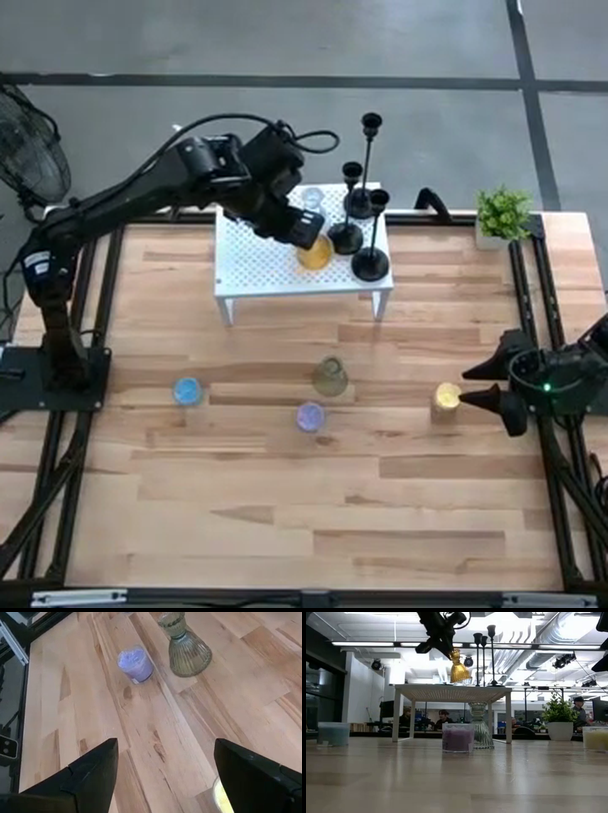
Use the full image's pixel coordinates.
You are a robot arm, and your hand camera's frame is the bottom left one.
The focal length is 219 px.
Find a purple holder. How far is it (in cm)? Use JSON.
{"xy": [135, 666], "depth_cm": 35.1}
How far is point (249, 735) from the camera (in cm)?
25.6
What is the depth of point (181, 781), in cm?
26.4
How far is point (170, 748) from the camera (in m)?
0.29
